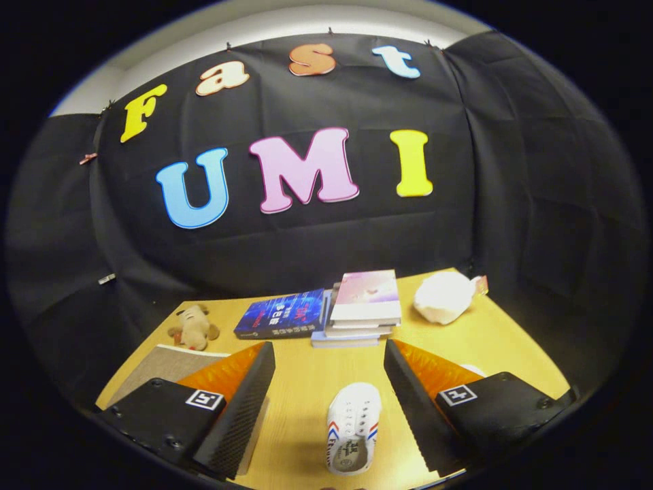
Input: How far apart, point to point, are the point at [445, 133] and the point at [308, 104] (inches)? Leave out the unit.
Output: 23
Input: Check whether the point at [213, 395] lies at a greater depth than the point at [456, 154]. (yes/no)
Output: no
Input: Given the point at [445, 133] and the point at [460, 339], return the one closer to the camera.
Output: point at [460, 339]
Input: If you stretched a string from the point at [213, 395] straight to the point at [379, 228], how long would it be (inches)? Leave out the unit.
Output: 32
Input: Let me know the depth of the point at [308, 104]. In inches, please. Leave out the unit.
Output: 27
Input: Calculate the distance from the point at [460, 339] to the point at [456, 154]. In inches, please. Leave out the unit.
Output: 33
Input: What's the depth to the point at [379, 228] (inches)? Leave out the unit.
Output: 33
